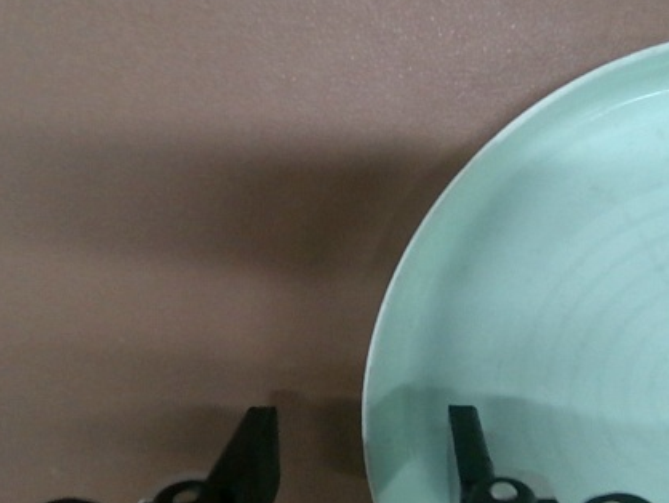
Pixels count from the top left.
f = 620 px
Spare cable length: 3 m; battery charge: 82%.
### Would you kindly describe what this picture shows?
A pale green round dish is partly in view on the right of a plain brown surface, with two black gripper fingers at the bottom edge and soft shadows across the scene.

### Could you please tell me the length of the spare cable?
3 m

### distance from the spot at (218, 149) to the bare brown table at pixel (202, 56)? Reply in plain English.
Straight-line distance, the spot at (218, 149) to the bare brown table at pixel (202, 56): 0.023 m.

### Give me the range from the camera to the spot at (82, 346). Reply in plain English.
The spot at (82, 346) appears at a camera distance of 0.173 m.

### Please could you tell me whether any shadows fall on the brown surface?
Yes, they do.

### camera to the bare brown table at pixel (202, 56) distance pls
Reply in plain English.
The distance between the lens and the bare brown table at pixel (202, 56) is 0.152 m.

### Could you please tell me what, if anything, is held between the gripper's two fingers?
Nothing appears to be held.

